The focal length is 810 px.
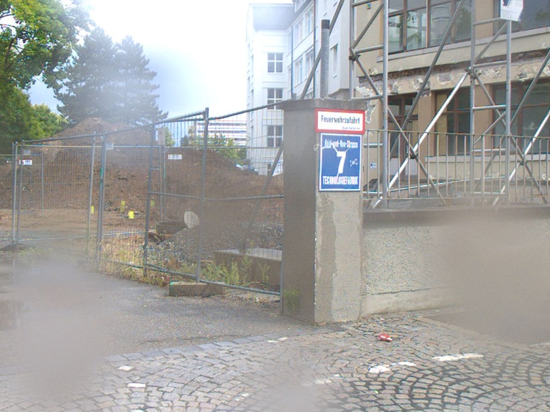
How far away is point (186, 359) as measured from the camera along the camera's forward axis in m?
6.06

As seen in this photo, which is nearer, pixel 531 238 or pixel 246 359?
pixel 246 359

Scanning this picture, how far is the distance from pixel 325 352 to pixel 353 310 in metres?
1.20

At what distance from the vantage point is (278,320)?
7.41 metres

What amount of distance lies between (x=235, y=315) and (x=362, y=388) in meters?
2.25

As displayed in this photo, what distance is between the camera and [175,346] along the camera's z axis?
640cm

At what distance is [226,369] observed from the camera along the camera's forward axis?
226 inches

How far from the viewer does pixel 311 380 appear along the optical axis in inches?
221

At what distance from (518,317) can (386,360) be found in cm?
256

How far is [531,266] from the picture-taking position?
9.26m

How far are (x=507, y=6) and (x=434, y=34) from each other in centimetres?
3097

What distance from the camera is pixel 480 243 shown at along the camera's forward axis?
874 cm

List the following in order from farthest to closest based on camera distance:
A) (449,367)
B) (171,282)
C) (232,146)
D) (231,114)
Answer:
(232,146) > (171,282) > (231,114) > (449,367)

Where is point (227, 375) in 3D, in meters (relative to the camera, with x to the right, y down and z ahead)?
(-0.33, 1.13, 5.65)

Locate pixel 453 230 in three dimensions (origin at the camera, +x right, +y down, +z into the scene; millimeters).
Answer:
(1829, 235, 8515)

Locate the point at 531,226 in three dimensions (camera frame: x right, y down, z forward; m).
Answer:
(2.82, 0.22, 9.22)

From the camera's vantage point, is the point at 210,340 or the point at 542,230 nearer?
the point at 210,340

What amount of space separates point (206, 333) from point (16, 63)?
1007 inches

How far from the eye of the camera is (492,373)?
5.95 meters

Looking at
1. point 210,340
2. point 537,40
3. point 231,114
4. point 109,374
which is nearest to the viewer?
point 109,374

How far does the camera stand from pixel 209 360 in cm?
598

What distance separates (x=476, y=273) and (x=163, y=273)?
376cm

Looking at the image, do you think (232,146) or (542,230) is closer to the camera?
(542,230)
